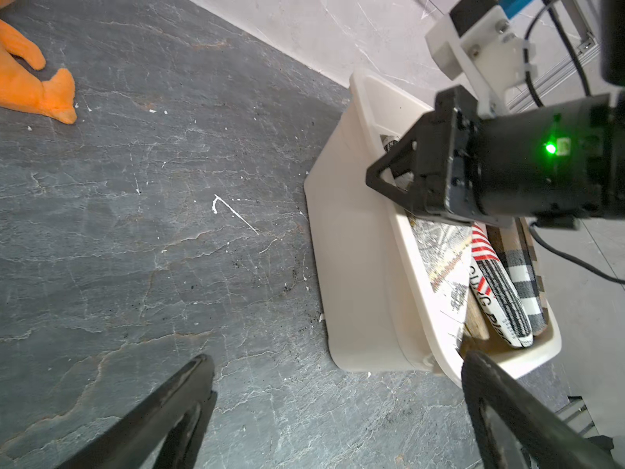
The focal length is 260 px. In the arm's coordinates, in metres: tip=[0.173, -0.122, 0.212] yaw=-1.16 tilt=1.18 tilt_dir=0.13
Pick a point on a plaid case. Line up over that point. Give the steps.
Plaid case: pixel (523, 275)
Where the gripper would land: (214, 404)
Gap right in the image ≈ 0.261 m
Gap up in the image ≈ 0.112 m
Image right, in the arm's axes = (cos(yaw), sin(yaw)) = (cos(-1.16), sin(-1.16)) = (0.399, -0.917)
Image up, in the arm's axes = (-sin(yaw), cos(yaw)) = (0.917, 0.399)
Move = gap right · image right + gap up · image up = 0.261 · (0.399, -0.917) + 0.112 · (0.917, 0.399) = (0.207, -0.195) m
Goal = tip + move = (0.173, -0.122) + (0.207, -0.195) = (0.380, -0.317) m
Length of the move = √(0.207² + (-0.195)²) = 0.284 m
Lined up to begin with (within 0.02 m)? 0.284 ≥ 0.02, so no
